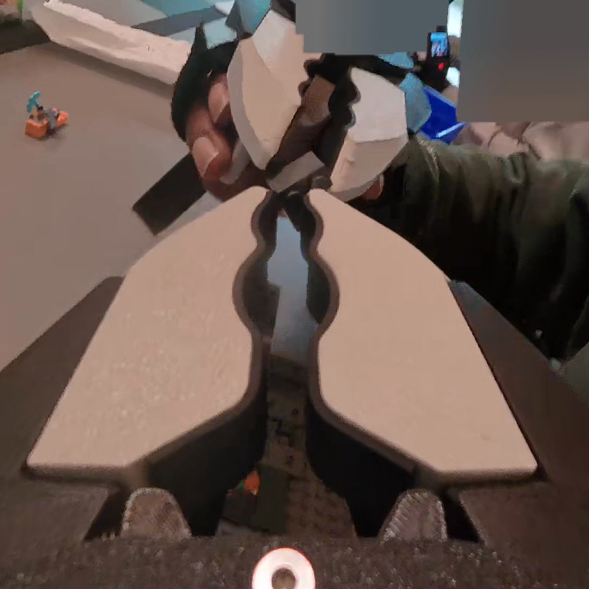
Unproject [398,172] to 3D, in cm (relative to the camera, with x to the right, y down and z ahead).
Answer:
(7.8, -9.5, 37.7)

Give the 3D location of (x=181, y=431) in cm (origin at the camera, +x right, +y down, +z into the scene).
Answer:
(-1.5, 1.7, 7.0)

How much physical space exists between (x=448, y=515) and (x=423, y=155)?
1.167 feet

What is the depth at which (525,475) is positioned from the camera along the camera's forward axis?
0.067 m

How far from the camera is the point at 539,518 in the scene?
6.3cm

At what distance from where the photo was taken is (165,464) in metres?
0.067

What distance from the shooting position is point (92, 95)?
508mm

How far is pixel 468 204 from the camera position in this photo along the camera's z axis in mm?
402

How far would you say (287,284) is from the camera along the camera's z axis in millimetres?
422

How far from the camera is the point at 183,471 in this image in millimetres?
69

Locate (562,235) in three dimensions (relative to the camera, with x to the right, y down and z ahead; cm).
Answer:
(21.5, -5.2, 40.8)

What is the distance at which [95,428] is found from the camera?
7.0cm

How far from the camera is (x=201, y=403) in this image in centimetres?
7.3
